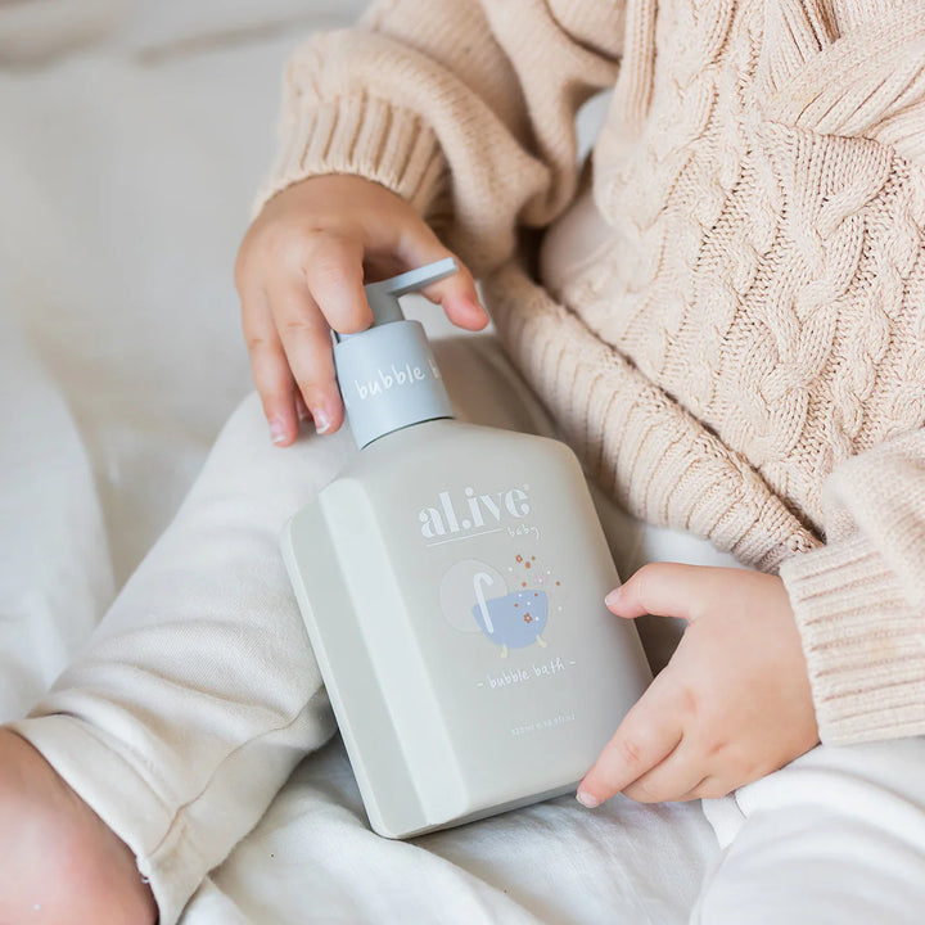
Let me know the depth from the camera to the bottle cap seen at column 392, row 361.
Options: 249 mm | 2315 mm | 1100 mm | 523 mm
523 mm
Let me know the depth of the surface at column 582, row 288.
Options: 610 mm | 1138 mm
610 mm
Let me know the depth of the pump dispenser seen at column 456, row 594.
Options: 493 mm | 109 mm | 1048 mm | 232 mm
493 mm
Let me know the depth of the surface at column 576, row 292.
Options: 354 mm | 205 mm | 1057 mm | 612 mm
612 mm
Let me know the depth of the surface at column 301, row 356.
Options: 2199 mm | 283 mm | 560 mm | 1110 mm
560 mm
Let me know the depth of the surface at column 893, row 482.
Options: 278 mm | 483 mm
483 mm
